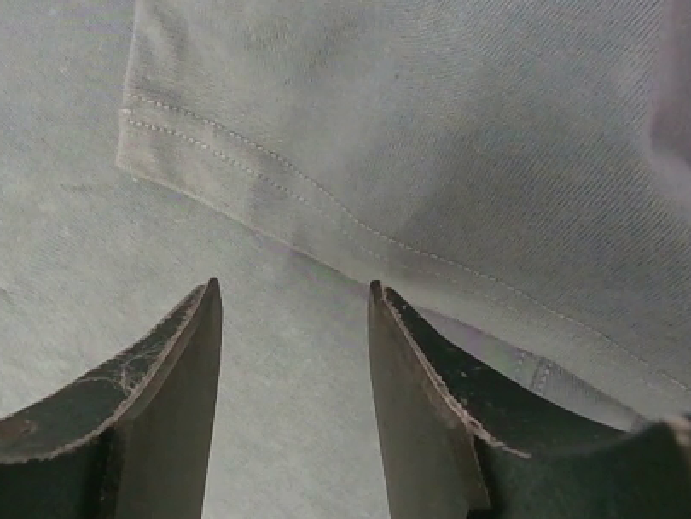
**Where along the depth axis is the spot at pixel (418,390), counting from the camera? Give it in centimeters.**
9.3 centimeters

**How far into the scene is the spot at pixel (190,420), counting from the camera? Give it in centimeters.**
11.0 centimeters

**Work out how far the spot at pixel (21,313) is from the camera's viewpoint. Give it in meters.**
0.195 meters

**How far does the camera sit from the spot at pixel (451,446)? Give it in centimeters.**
7.3 centimeters

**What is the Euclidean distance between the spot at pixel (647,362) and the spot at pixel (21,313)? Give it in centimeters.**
16.8 centimeters

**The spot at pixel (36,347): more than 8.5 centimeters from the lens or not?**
yes

